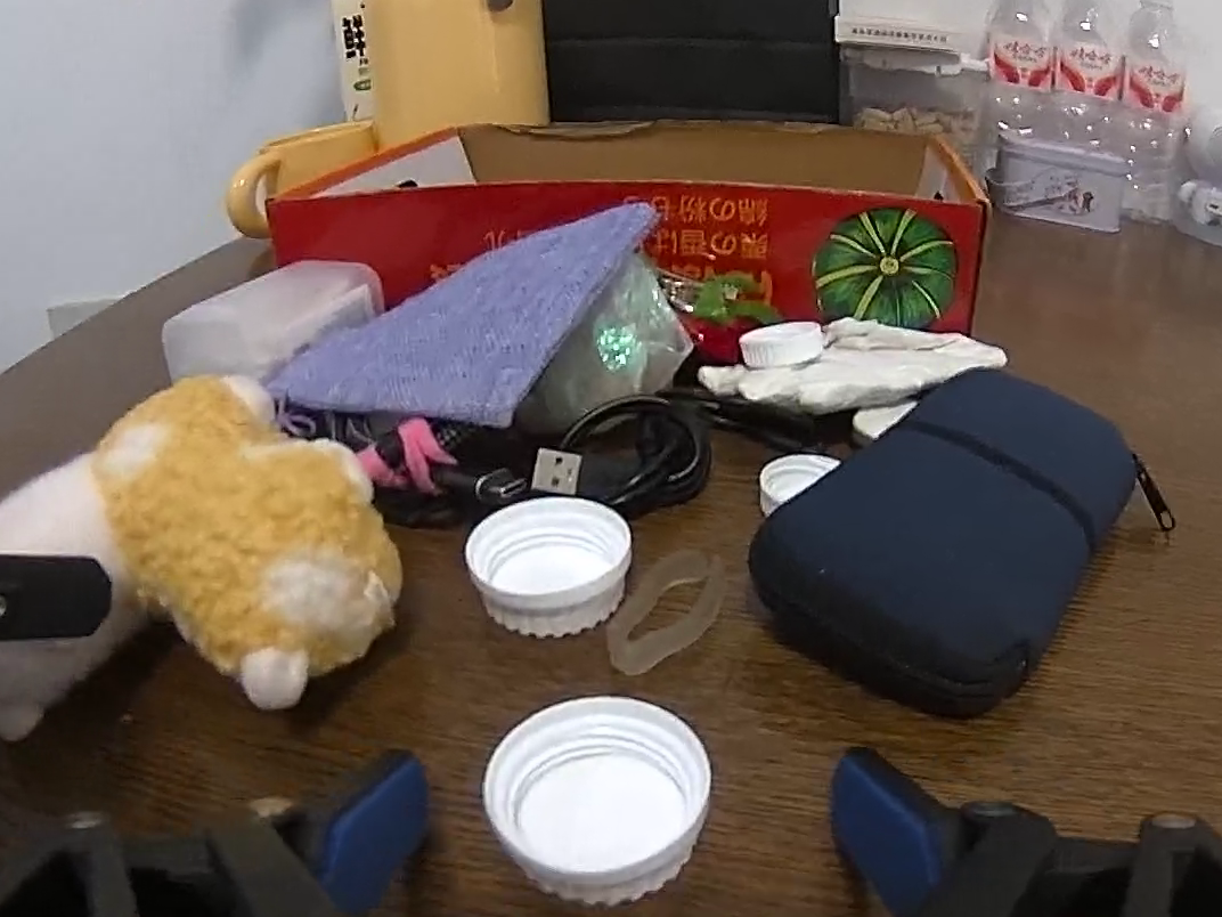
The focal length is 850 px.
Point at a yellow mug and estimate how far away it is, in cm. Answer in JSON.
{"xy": [290, 161], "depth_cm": 56.4}
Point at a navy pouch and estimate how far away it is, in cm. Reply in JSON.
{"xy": [929, 568], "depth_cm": 18.2}
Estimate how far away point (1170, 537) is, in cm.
23.4
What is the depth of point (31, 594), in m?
0.15
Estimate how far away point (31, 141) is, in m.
0.96
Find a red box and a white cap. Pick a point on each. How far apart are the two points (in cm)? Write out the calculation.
Red box: pixel (847, 224), depth ≈ 31.0 cm
White cap: pixel (594, 789), depth ≈ 15.7 cm
Offset in the image plane ≈ 20.0 cm
Depth offset = 31.0 − 15.7 = 15.3 cm
Distance = √(offset in the image plane² + depth offset²) = √(20.0² + 15.3²) = 25.2 cm
